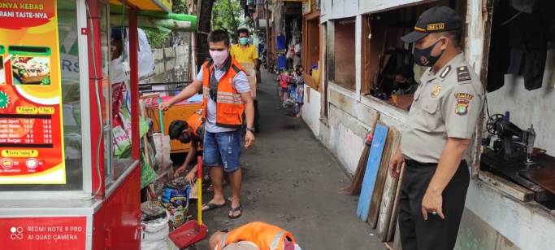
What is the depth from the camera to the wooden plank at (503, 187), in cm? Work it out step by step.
Edge pixels: (478, 172), (533, 199)
Real size parallel to the image plane ≈ 38.1 cm
Size in the image = sqrt((533 - 478)^2 + (199 - 172)^2) = 61 px
Focal length ≈ 440 px
Distance from the camera = focal length * real size / size in the image = 440 * 38.1 / 61 = 274.8 cm
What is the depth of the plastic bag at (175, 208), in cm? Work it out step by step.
Edge pixels: (178, 187), (174, 226)
Real size parallel to the image plane ≈ 36.3 cm
Size in the image = sqrt((178 - 174)^2 + (226 - 187)^2) = 39 px
Distance from the camera = focal length * real size / size in the image = 440 * 36.3 / 39 = 409.5 cm
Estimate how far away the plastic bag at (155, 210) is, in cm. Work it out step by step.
Edge pixels: (141, 211), (166, 211)
Real size parallel to the image plane ≈ 20.0 cm
Size in the image = 166 - 141 = 25 px
Distance from the camera = focal length * real size / size in the image = 440 * 20.0 / 25 = 352.0 cm
